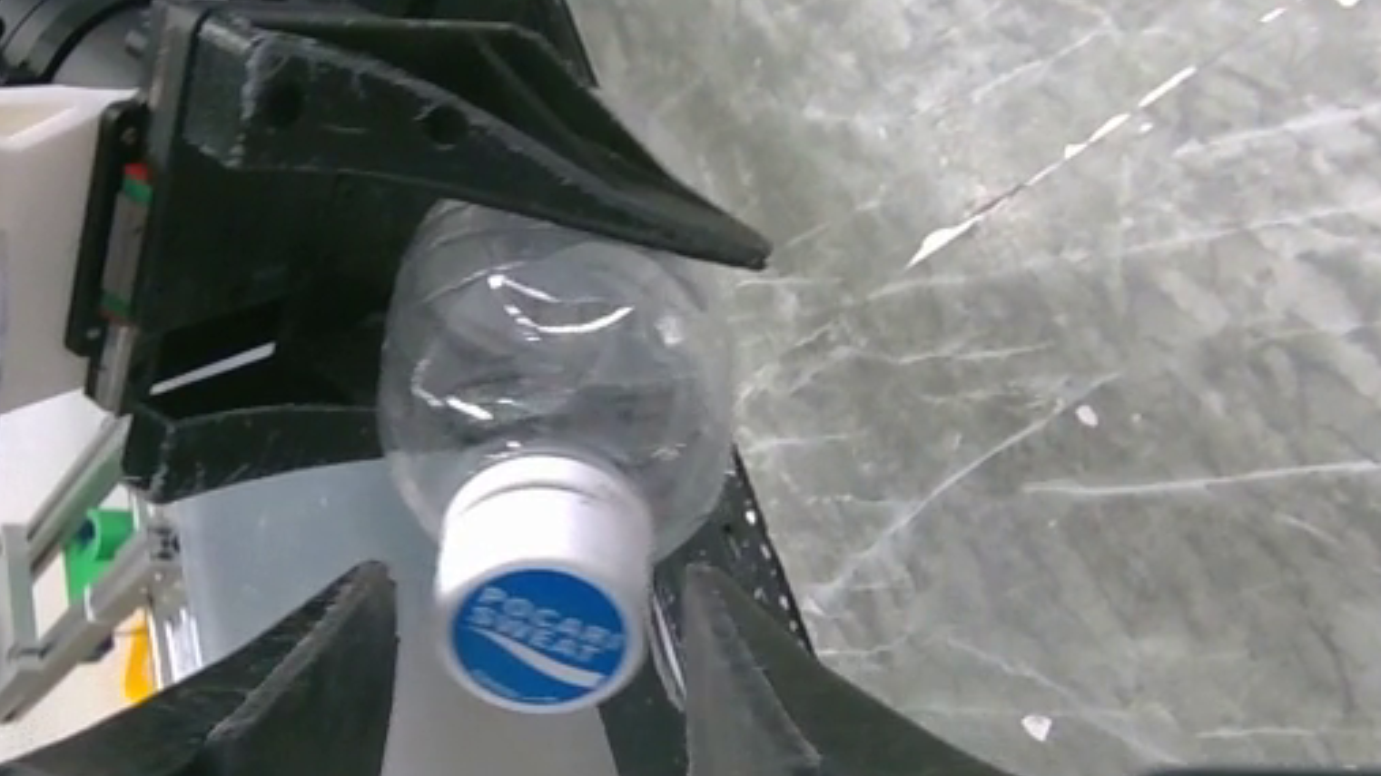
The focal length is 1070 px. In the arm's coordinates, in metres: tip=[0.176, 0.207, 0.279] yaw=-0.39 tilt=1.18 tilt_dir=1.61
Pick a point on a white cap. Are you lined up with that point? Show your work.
White cap: pixel (546, 537)
Spot straight below the gripper: (537, 584)
Gap right in the image ≈ 0.007 m
Gap up in the image ≈ 0.006 m
Image right, in the arm's axes = (cos(yaw), sin(yaw)) = (cos(-0.39), sin(-0.39)) = (0.925, -0.380)
Image up, in the arm's axes = (-sin(yaw), cos(yaw)) = (0.380, 0.925)
Move = gap right · image right + gap up · image up = 0.007 · (0.925, -0.380) + 0.006 · (0.380, 0.925) = (0.009, 0.003) m
Goal = tip + move = (0.176, 0.207) + (0.009, 0.003) = (0.185, 0.210) m
Distance to move = √(0.009² + 0.003²) = 0.009 m
Lined up (within 0.02 m)? 0.009 < 0.02, so yes
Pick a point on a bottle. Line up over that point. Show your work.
Bottle: pixel (559, 360)
Spot straight below the gripper: (537, 584)
Gap right in the image ≈ -0.019 m (as if seen from straight overhead; perspective puts the point's pixel right of the landing spot)
Gap up in the image ≈ 0.039 m
Image right, in the arm's axes = (cos(yaw), sin(yaw)) = (cos(-0.39), sin(-0.39)) = (0.925, -0.380)
Image up, in the arm's axes = (-sin(yaw), cos(yaw)) = (0.380, 0.925)
Move = gap right · image right + gap up · image up = -0.019 · (0.925, -0.380) + 0.039 · (0.380, 0.925) = (-0.003, 0.043) m
Goal = tip + move = (0.176, 0.207) + (-0.003, 0.043) = (0.173, 0.250) m
Distance to move = √((-0.003)² + 0.043²) = 0.043 m
Already lined up (within 0.02 m)? 0.043 ≥ 0.02, so no
